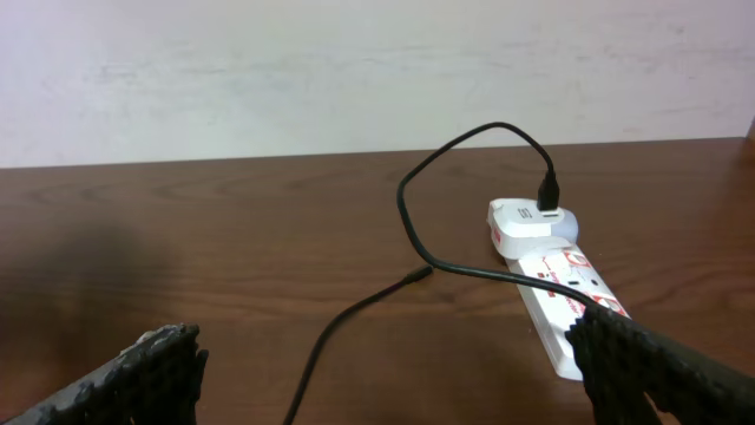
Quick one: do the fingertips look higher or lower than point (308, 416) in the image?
higher
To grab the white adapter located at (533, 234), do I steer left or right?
right
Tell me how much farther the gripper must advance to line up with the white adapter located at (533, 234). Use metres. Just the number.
0.220
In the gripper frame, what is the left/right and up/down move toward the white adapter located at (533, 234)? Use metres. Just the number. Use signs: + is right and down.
[0.136, 0.083]
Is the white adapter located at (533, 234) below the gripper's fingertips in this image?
no
